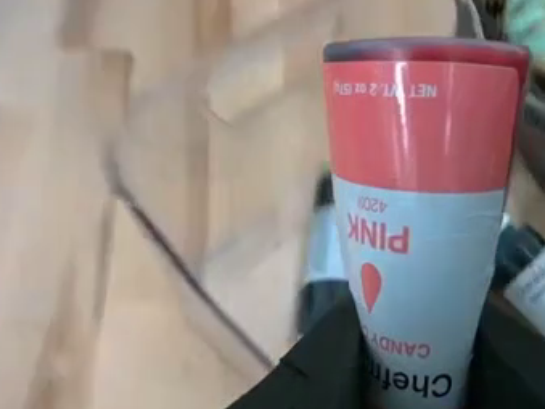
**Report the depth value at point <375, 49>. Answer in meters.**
0.071m, roughly.

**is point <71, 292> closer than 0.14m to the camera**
no

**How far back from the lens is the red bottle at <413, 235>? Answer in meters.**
0.073m from the camera.

